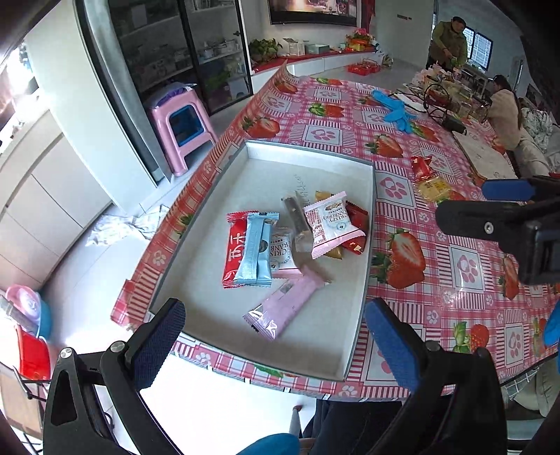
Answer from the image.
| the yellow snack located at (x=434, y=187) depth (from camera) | 277 millimetres |
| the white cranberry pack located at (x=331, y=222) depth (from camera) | 218 millimetres |
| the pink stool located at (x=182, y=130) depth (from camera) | 1136 millimetres |
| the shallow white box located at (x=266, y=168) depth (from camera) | 328 millimetres |
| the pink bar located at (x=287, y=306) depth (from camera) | 206 millimetres |
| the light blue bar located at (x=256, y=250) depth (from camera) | 211 millimetres |
